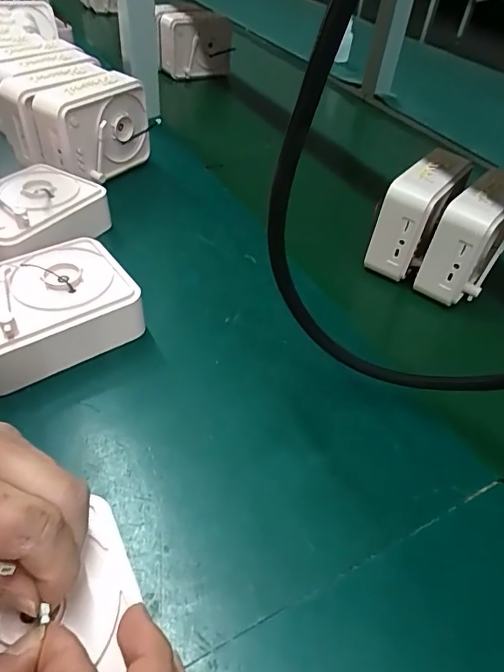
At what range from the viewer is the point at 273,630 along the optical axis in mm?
241

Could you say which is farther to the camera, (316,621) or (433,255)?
(433,255)

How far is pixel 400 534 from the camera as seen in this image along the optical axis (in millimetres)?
279

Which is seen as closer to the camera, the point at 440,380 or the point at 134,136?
the point at 440,380

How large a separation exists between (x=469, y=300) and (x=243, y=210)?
0.853 ft

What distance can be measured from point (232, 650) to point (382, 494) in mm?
124

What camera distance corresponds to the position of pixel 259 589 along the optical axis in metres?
0.254

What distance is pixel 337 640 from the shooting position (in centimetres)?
24.1

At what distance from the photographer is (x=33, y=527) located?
0.177 meters

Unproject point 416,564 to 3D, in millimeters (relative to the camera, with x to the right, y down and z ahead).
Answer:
(94, 131, 269)

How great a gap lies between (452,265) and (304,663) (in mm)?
330

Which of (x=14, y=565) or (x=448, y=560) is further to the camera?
(x=448, y=560)

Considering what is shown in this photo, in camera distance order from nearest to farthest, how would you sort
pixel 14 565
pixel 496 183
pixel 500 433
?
pixel 14 565 < pixel 500 433 < pixel 496 183

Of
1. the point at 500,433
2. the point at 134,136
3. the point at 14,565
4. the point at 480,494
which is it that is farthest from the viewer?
the point at 134,136

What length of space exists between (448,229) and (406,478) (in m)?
0.221

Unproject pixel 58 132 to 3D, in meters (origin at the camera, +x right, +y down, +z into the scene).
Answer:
(-0.198, -0.208, 0.480)

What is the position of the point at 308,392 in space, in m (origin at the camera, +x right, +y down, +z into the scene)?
(0.042, 0.042, 0.349)

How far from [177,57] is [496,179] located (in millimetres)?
682

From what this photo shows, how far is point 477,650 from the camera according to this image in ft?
0.797

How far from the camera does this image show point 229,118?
79.4 cm

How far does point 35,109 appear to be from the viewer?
0.479 metres

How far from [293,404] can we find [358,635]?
0.483ft

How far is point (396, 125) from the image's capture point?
2.760ft
